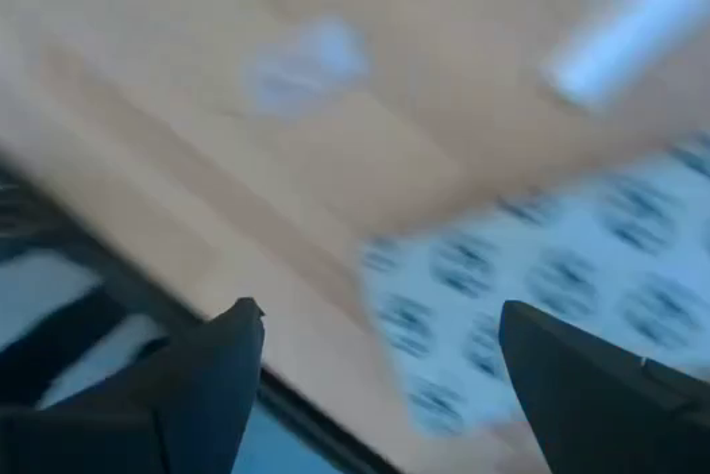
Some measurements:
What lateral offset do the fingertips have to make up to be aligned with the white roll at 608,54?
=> 13 centimeters to the right
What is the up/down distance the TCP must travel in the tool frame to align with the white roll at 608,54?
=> 7 centimeters up
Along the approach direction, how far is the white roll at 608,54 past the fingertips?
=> roughly 15 centimeters
